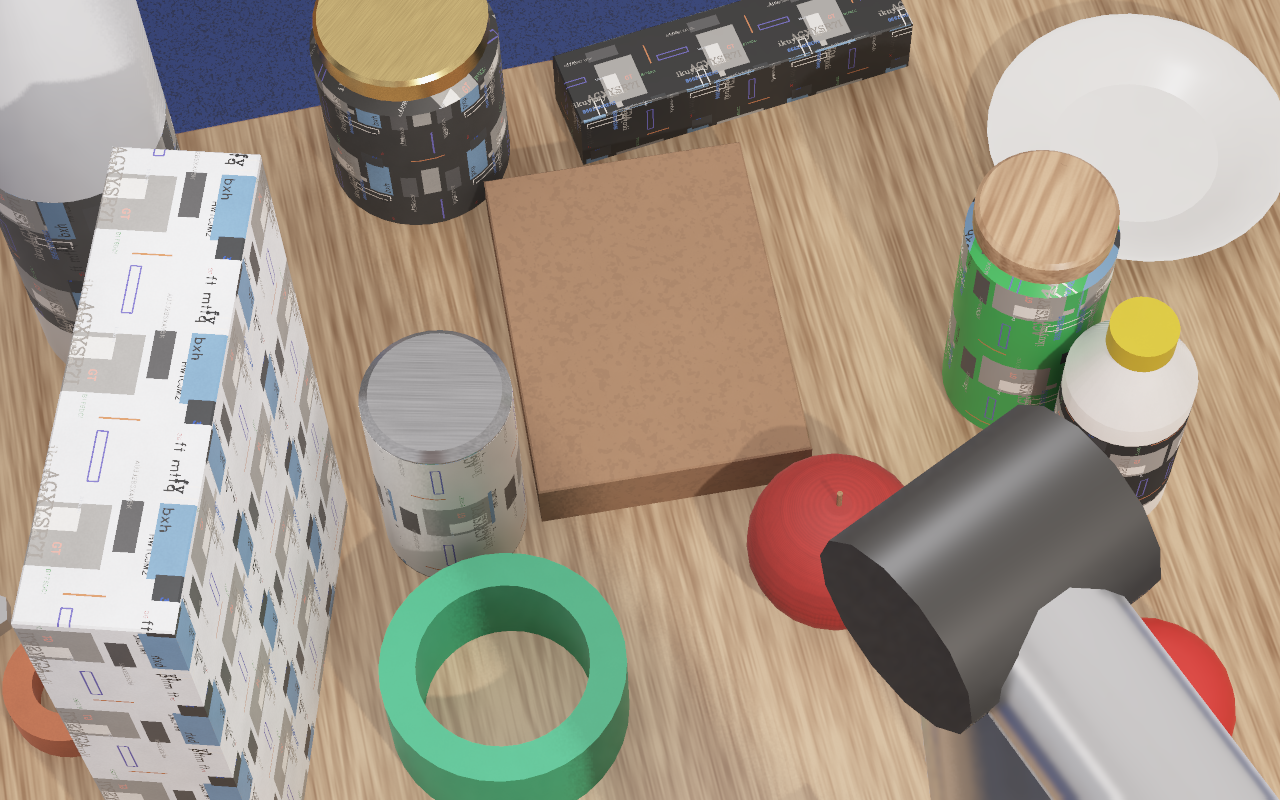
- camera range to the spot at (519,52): 2.43 m
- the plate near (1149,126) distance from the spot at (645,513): 0.33 m
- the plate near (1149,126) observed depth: 1.35 m
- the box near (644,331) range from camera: 1.26 m
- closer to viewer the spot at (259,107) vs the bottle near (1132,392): the bottle near (1132,392)
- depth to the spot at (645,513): 1.25 m
